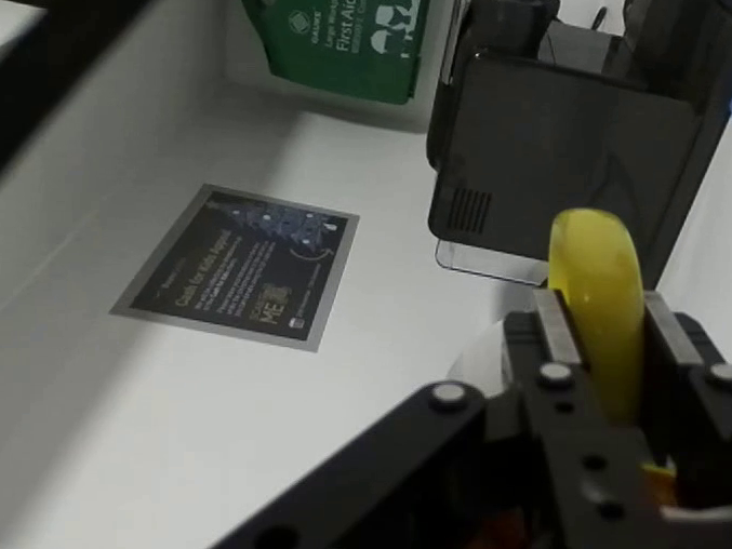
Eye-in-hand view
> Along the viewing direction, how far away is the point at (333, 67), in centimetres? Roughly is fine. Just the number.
128
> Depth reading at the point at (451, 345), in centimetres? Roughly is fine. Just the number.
88
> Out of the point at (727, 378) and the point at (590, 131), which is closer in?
point at (727, 378)
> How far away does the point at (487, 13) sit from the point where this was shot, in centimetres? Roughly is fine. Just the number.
62
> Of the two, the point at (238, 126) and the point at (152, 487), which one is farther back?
point at (238, 126)
